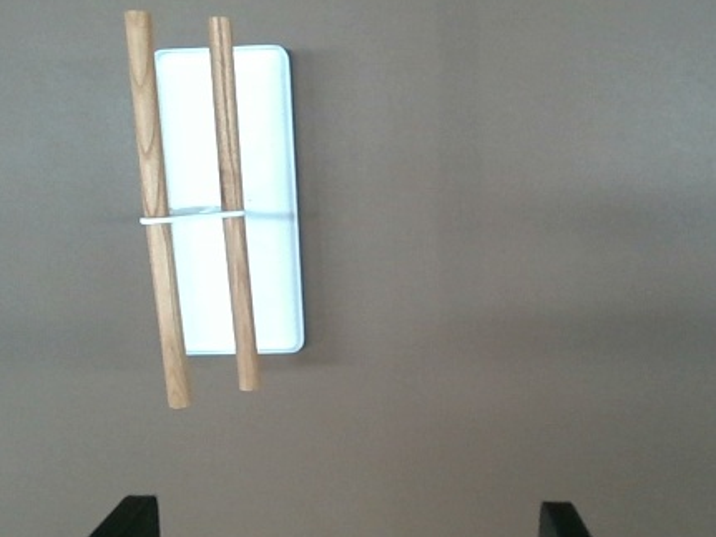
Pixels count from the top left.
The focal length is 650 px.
1. Work out which of the spot at pixel 671,160 and the spot at pixel 44,536 is closer to the camera.
the spot at pixel 671,160
2. Work out how far the spot at pixel 671,160 is from the spot at pixel 588,361.
6.8 inches
3. Where along the depth axis is the spot at pixel 201,343, counting from the camera?
21.2 inches
